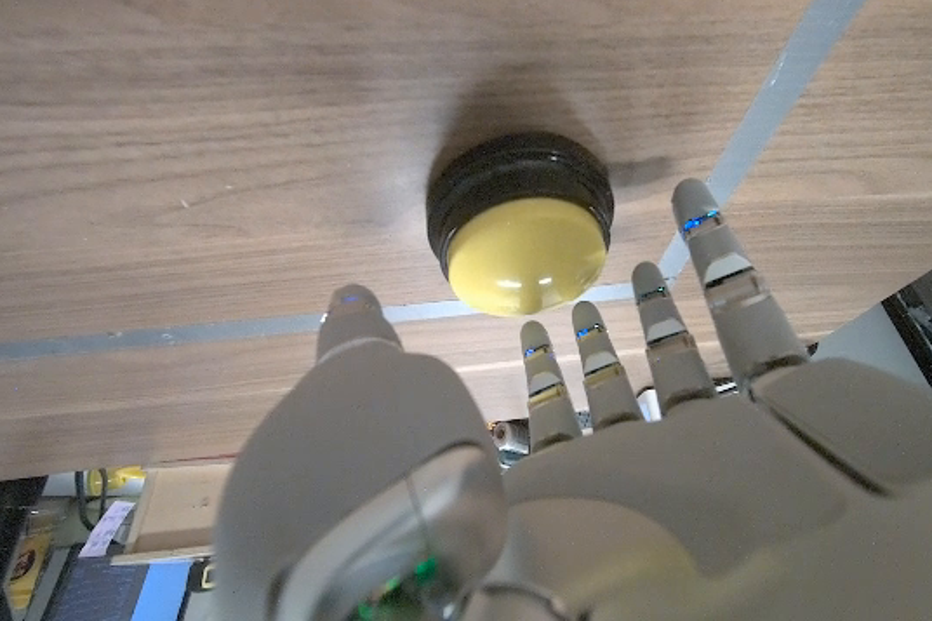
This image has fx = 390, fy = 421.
<question>Can I get the width of the button? Report lengths in centimeters.</question>
<answer>7.8 centimetres</answer>
